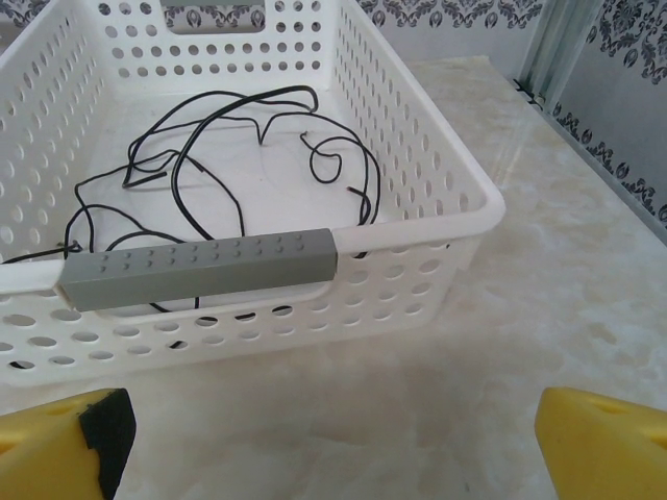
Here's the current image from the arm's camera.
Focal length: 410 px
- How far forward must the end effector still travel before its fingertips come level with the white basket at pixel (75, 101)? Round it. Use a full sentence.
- For the fingertips to be even with the white basket at pixel (75, 101), the arm must advance 9 in.
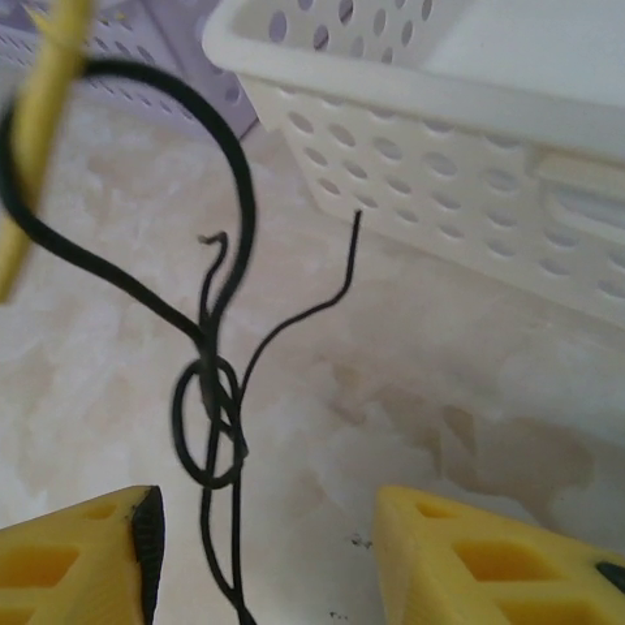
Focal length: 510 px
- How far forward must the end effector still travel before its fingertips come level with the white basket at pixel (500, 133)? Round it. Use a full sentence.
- For the fingertips to be even with the white basket at pixel (500, 133), the arm must advance 1 in.
